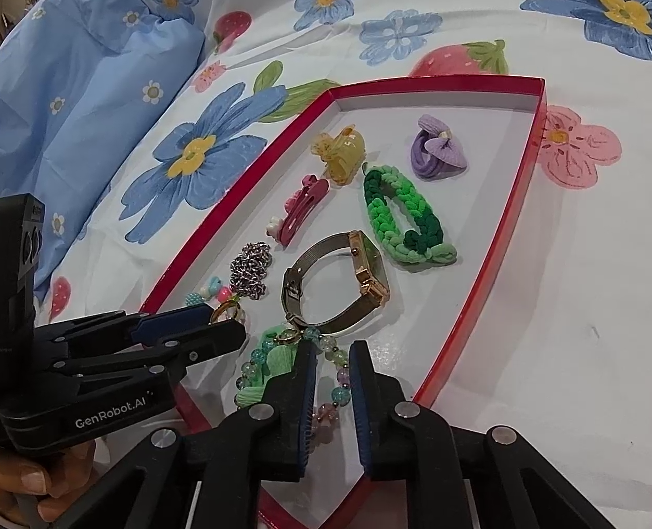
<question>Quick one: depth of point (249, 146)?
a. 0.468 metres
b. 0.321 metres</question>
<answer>b.</answer>
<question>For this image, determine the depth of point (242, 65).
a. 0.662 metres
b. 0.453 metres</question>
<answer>b.</answer>
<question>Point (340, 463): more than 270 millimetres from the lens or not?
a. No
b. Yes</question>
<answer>a.</answer>
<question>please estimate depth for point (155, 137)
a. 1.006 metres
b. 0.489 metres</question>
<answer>b.</answer>
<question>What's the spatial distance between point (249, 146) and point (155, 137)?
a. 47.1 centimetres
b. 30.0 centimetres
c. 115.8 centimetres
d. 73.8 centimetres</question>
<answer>b.</answer>
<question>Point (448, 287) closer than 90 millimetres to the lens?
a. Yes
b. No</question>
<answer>b.</answer>
